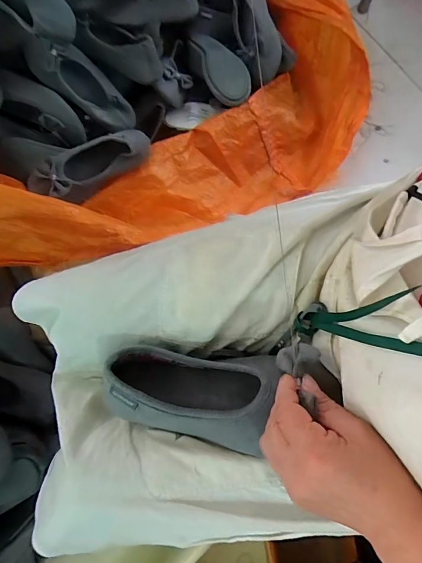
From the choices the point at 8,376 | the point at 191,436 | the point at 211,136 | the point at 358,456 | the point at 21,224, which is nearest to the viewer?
the point at 358,456

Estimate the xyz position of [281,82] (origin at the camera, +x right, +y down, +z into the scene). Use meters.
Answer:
(0.166, -0.471, 0.855)

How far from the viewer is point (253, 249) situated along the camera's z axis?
0.38 metres

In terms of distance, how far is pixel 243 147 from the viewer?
810 mm

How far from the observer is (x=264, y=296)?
0.38m

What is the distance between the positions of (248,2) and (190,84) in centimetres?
22.3

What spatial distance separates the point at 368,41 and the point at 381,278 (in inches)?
40.27

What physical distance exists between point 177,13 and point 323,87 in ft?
1.29

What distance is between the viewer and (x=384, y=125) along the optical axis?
2.987ft

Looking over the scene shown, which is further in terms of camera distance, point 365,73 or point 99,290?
point 365,73

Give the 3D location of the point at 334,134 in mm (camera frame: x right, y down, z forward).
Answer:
(282, -334, 824)

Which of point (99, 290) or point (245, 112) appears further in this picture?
point (245, 112)

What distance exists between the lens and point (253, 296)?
377mm

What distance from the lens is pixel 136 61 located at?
2.430 ft

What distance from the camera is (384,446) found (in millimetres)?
261

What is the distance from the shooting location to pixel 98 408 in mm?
413

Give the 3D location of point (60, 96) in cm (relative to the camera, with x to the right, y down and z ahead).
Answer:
(-30.7, -37.9, 73.9)

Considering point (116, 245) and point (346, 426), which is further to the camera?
point (116, 245)

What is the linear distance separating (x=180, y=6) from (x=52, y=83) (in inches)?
13.77

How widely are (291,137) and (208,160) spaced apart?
8.39 inches

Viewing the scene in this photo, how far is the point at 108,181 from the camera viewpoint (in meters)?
0.71

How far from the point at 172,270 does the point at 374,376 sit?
0.21 meters

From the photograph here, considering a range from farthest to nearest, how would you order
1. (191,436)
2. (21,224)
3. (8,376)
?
(8,376) → (21,224) → (191,436)
